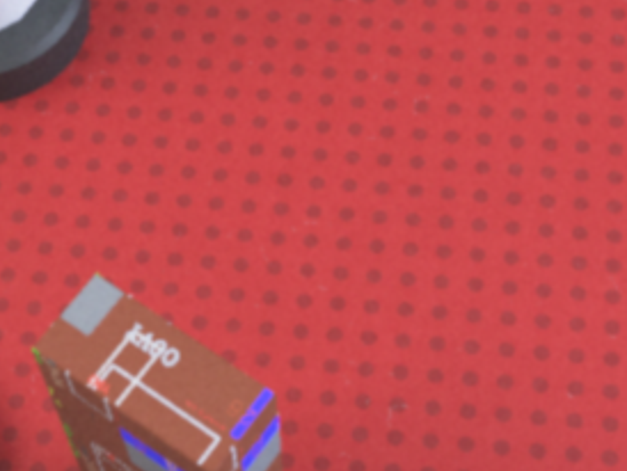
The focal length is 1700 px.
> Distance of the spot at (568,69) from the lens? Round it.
about 34 in
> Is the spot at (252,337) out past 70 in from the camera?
no
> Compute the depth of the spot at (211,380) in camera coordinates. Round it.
about 23 in
